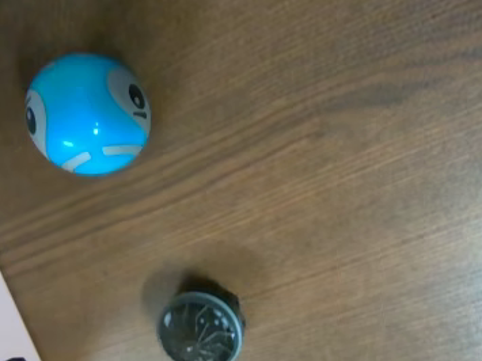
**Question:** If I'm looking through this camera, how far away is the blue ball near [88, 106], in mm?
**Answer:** 202 millimetres

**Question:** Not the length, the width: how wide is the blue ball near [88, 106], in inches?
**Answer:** 2.3 inches

